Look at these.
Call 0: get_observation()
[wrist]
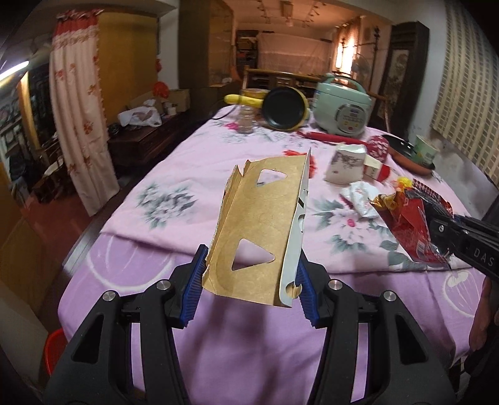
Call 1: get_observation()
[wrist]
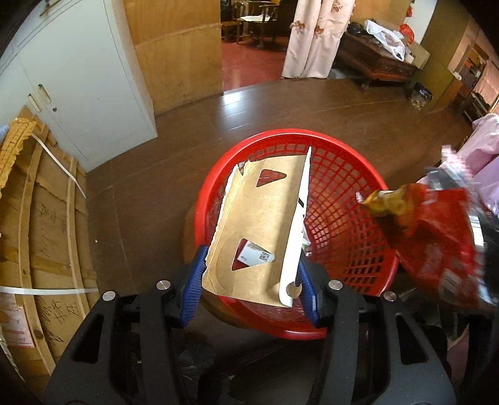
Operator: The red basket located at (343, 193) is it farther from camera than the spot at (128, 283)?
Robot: no
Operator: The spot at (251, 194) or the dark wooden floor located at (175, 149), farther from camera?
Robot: the dark wooden floor located at (175, 149)
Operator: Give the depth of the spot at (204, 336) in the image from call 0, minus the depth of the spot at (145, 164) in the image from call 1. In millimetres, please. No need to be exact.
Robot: -668 millimetres
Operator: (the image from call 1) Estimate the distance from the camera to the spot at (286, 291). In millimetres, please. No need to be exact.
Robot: about 81 millimetres
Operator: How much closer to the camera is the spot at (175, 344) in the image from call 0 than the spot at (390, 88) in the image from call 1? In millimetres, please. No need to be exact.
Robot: 1280 millimetres
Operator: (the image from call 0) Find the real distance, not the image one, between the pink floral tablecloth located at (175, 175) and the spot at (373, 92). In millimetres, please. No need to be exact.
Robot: about 2564 millimetres
